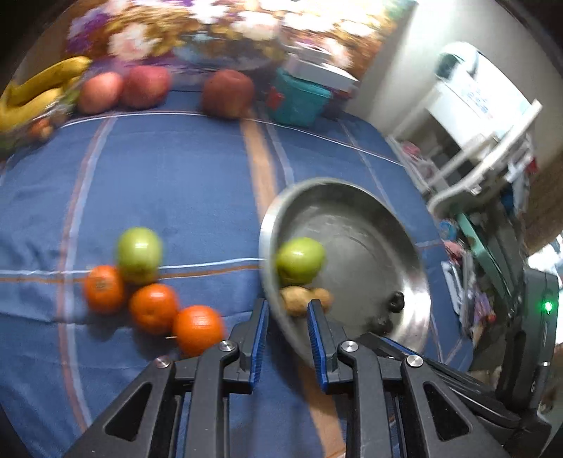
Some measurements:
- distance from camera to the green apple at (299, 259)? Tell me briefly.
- Around 175 millimeters.
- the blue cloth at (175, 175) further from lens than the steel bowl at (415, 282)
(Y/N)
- N
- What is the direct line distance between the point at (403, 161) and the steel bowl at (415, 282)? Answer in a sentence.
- My estimate is 441 millimeters.
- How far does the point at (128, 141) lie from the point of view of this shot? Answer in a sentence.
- It's 183 millimeters away.
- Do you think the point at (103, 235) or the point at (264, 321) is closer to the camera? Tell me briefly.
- Closer: the point at (264, 321)
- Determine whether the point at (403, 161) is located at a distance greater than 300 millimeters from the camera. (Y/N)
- Y
